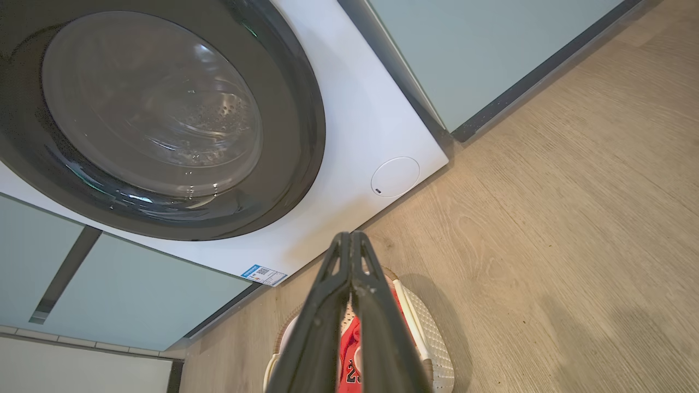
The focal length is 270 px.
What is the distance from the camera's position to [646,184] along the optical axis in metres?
0.38

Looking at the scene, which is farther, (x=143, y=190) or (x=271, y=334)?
(x=271, y=334)

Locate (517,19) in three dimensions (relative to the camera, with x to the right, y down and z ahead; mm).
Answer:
(286, -294, 440)

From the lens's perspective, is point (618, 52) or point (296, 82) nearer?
point (296, 82)

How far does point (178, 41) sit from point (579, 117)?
0.68 metres

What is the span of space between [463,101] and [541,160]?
7.23 inches

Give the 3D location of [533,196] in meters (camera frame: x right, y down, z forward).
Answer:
(0.333, 0.005, 0.479)

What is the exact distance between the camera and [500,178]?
1.766 feet

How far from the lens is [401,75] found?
0.46m

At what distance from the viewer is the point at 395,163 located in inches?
22.37

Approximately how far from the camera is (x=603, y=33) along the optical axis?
20.06 inches

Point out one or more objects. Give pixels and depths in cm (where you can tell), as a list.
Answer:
- washing machine (349, 136): 49.9 cm
- basket (431, 338)

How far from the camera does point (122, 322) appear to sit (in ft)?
2.54

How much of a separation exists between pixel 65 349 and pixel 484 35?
1416 millimetres

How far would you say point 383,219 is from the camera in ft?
2.22

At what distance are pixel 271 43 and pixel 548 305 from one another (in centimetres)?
53.4

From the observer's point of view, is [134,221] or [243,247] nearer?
[134,221]

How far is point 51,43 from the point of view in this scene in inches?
12.49
